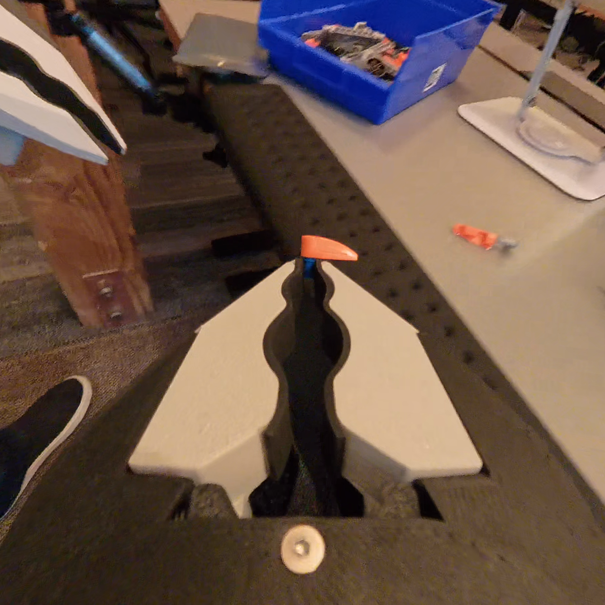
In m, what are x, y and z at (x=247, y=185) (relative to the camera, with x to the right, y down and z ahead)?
(-0.051, -0.110, 0.340)

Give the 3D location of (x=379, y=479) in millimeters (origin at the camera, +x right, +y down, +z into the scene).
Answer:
(14, 33, 68)

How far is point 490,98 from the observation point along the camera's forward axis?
57.0 cm

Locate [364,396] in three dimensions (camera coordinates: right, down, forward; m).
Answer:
(0.013, 0.020, 0.077)

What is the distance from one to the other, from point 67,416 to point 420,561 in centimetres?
97.3

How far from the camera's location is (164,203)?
1.334 m

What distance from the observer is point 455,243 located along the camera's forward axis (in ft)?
1.142

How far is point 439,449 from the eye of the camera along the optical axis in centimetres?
6.7

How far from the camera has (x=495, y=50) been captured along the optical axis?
2.359 feet

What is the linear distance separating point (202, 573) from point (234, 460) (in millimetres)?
20

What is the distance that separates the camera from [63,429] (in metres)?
0.813

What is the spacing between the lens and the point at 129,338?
1.010 metres

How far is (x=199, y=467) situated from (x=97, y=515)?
0.016 meters

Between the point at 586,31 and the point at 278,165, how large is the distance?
6.963ft

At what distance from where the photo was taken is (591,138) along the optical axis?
545 mm

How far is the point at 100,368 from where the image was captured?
3.110 ft
